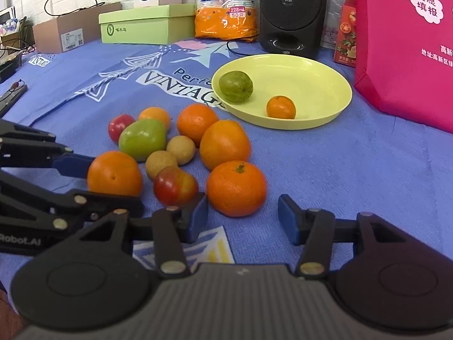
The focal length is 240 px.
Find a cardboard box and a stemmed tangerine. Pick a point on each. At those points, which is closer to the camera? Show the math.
Cardboard box: pixel (64, 29), depth ~ 50.0 cm
Stemmed tangerine: pixel (236, 187), depth ~ 14.7 cm
Comparison: 14.7 < 50.0
Closer to the camera: stemmed tangerine
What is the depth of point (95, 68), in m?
0.389
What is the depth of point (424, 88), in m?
0.244
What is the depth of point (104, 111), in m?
0.264
